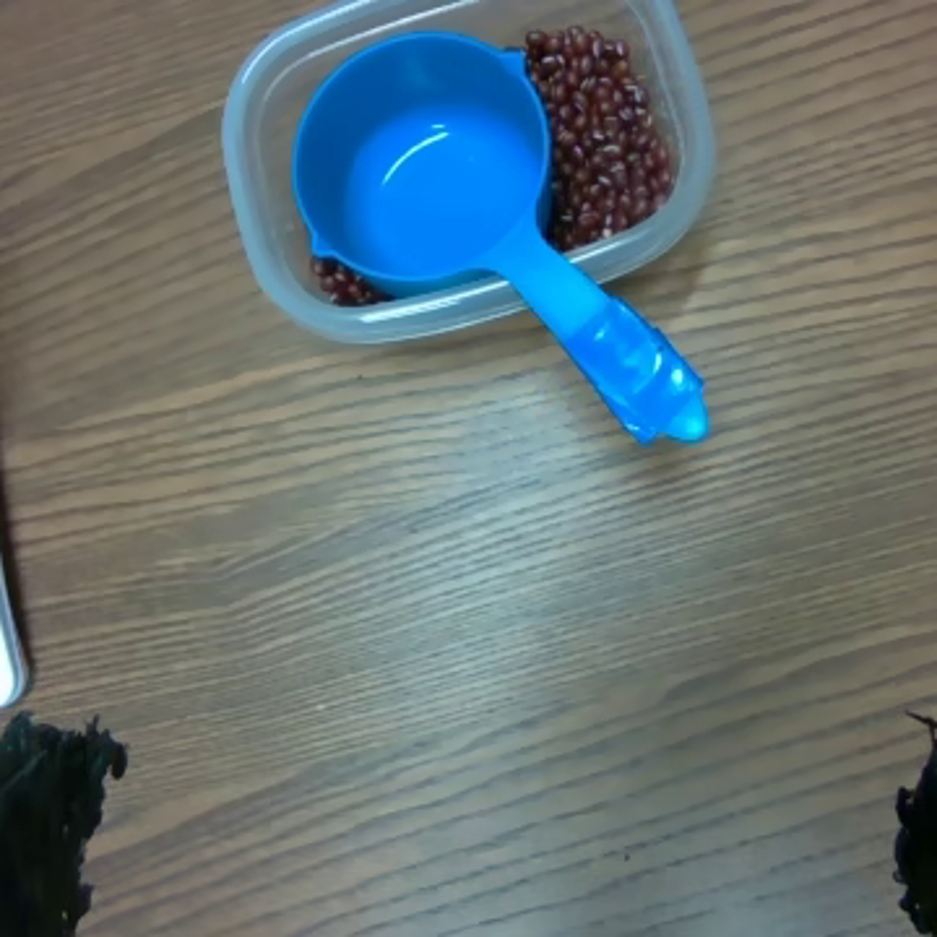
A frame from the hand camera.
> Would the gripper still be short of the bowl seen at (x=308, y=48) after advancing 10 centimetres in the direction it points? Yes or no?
yes
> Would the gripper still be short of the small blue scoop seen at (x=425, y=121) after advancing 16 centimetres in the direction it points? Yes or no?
yes
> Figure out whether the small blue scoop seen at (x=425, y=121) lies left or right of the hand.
left
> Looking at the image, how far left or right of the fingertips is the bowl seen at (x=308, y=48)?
0.073 metres to the left
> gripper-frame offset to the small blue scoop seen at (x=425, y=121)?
0.035 metres to the left, 0.057 metres up, 0.270 metres forward
